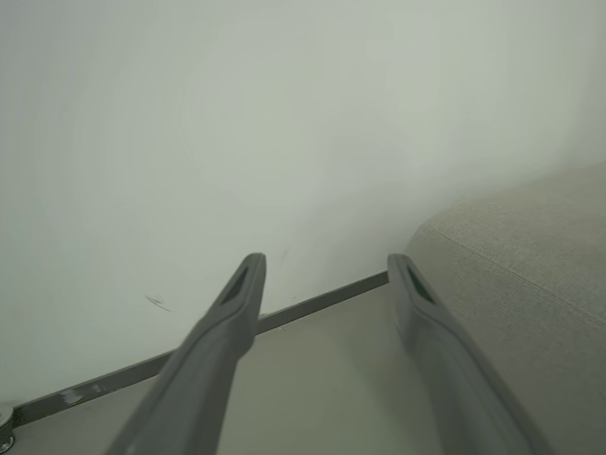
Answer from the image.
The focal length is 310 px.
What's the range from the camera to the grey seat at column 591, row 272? 334 millimetres from the camera.
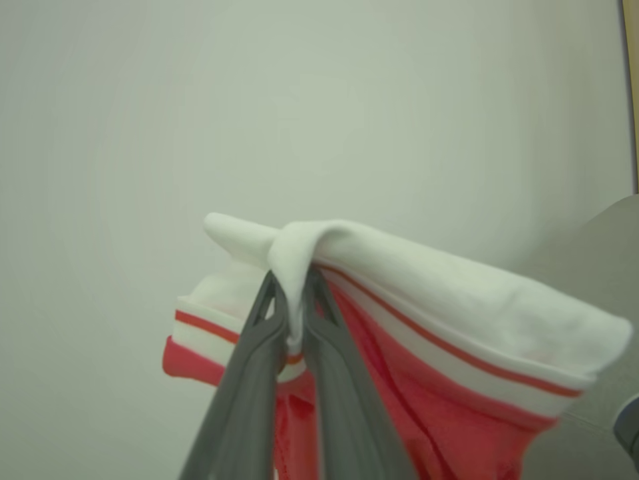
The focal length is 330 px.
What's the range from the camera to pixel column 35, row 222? 516 millimetres from the camera.
